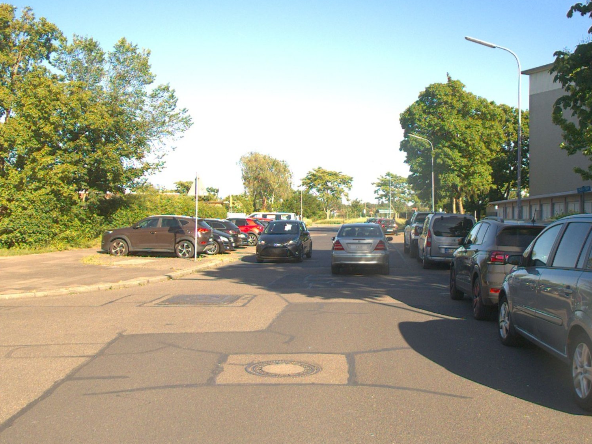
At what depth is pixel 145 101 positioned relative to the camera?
31985mm

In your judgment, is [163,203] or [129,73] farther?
[163,203]

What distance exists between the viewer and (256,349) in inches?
293

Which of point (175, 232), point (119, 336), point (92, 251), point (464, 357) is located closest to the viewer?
point (464, 357)

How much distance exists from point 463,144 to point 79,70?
3719 centimetres

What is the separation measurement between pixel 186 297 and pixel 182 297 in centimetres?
10

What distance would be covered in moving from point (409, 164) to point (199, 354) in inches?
2215

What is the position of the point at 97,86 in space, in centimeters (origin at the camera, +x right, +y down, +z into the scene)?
(-1047, -684, 3391)

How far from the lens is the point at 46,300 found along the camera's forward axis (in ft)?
42.4

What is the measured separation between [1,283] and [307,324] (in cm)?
931

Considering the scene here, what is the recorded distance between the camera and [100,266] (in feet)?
66.1

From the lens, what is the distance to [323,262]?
2307 centimetres

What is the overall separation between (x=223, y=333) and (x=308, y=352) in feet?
5.54

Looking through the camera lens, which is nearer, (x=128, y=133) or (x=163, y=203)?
(x=128, y=133)

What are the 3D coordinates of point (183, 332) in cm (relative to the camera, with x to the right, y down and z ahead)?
(-154, 145, 884)

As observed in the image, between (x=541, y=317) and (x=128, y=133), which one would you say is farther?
(x=128, y=133)

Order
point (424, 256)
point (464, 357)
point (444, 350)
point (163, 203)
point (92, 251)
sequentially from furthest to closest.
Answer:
point (163, 203) > point (92, 251) > point (424, 256) > point (444, 350) > point (464, 357)

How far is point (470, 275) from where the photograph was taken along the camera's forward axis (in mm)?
10872

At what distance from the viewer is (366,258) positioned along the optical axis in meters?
17.4

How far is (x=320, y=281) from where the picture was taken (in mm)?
16120

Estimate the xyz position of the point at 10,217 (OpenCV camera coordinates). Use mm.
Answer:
(-11256, -177, 25542)

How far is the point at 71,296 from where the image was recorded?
13538 mm

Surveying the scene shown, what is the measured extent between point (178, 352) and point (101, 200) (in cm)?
2494
